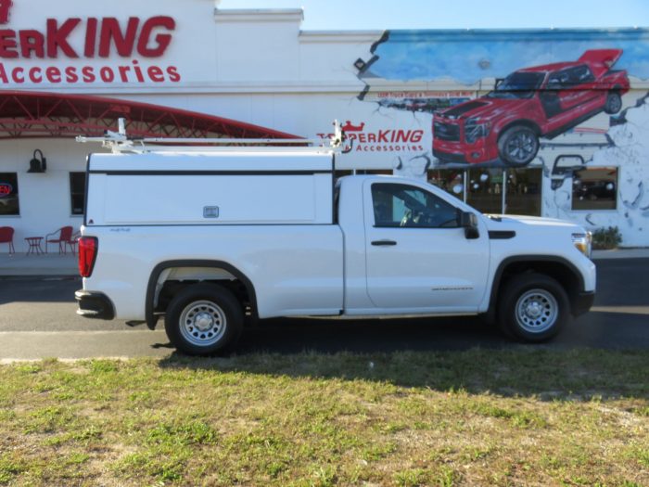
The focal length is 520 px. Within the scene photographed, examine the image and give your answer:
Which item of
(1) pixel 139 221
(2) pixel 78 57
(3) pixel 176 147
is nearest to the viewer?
(1) pixel 139 221

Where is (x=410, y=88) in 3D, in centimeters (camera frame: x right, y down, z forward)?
(249, -449, 1502)

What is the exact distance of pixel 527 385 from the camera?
446cm

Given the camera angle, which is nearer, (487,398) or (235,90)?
(487,398)

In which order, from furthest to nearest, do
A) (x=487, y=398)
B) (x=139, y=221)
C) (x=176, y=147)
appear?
1. (x=176, y=147)
2. (x=139, y=221)
3. (x=487, y=398)

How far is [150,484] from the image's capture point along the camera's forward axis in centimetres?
299

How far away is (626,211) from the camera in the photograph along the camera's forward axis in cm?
1576

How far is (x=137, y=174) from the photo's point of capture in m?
5.47

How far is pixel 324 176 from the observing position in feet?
18.4

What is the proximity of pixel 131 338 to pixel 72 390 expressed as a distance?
201 centimetres

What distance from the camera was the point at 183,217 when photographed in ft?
18.0

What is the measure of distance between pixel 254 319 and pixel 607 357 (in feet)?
11.9

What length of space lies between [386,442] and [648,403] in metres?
2.17

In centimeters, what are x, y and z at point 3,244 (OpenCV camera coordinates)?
(-951, 3, 1533)

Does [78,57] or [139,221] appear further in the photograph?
[78,57]

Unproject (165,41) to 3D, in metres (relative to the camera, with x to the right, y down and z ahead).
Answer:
(-4.51, -5.73, 14.68)

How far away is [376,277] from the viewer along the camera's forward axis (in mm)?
5688

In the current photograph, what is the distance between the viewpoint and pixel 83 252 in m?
5.33

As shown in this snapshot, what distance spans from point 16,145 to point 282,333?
494 inches

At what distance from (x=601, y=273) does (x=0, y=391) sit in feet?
36.3

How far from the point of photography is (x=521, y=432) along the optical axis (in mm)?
3590

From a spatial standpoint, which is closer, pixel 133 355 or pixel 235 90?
pixel 133 355

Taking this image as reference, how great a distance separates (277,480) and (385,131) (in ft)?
43.2
